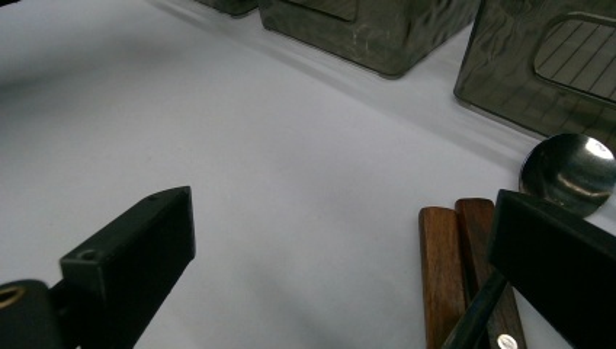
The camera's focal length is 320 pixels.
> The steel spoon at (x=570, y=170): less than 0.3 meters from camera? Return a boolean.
True
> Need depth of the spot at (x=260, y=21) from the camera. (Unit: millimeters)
About 301 millimeters.
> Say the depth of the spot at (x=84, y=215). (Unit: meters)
About 0.173 meters.
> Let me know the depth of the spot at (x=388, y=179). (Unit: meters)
About 0.164 meters.
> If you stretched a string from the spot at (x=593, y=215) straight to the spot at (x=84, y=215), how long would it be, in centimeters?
About 25.1 centimeters.
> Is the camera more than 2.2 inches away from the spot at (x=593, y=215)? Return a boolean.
True
